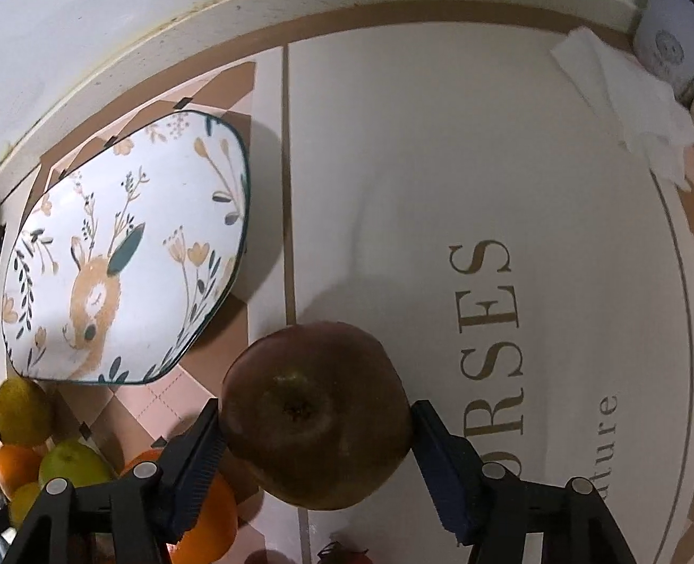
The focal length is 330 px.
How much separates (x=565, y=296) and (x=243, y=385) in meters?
0.134

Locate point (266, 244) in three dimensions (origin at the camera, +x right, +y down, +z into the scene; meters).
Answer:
(-0.038, -0.019, 0.154)

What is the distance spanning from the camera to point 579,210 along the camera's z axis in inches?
5.06

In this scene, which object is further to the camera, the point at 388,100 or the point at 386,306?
the point at 388,100

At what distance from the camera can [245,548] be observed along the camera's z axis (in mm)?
121

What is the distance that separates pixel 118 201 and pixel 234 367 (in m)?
0.166

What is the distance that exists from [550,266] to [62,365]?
11.09 inches

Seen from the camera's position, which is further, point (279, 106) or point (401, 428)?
point (279, 106)

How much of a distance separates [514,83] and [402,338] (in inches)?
6.39

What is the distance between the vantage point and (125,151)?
0.551 ft

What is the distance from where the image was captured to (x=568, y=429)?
0.109 metres

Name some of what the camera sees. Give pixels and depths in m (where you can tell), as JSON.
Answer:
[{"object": "white deer-pattern plate", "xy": [122, 245], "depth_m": 0.168}, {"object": "dark red apple", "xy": [314, 416], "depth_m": 0.080}, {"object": "crumpled tissue", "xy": [623, 102]}]

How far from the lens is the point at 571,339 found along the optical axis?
0.118 m

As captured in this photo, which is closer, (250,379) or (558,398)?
(250,379)

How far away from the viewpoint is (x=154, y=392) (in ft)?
0.489

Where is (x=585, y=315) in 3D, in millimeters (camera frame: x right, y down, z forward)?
(108, 11, 119)

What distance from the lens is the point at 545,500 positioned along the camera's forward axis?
0.060 meters

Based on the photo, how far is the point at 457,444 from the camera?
8.2 cm
